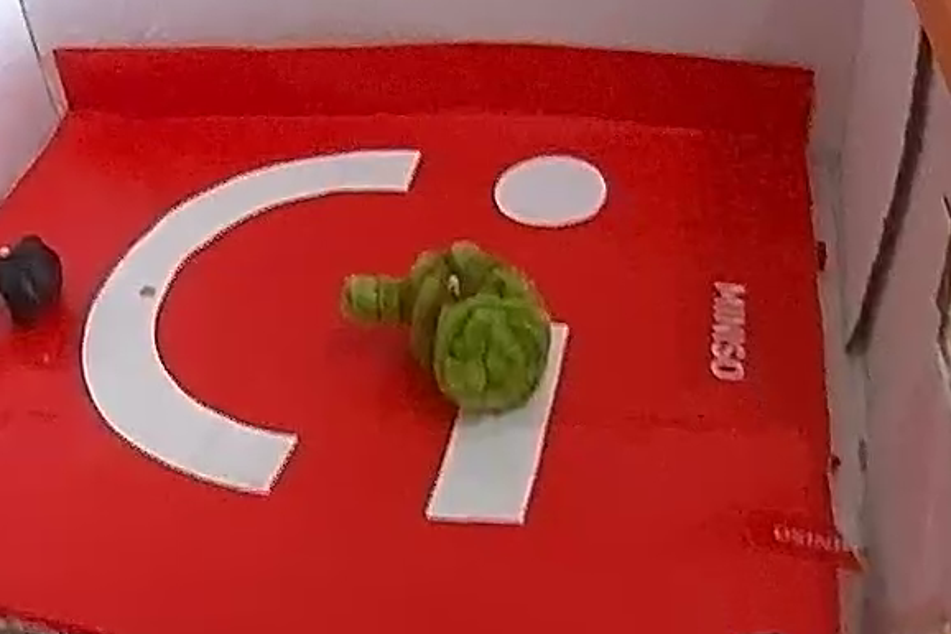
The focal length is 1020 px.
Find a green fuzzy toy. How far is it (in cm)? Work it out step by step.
Pixel: (477, 315)
Edges: (408, 273), (540, 382)
Apparent size = sqrt((540 - 408)^2 + (382 - 273)^2) = 171 px
Real size ≈ 3.9 cm
Distance = focal length * real size / apparent size = 1020 * 3.9 / 171 = 23.3 cm
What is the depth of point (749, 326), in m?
0.23
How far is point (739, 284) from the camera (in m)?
0.25
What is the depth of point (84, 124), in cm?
35.6
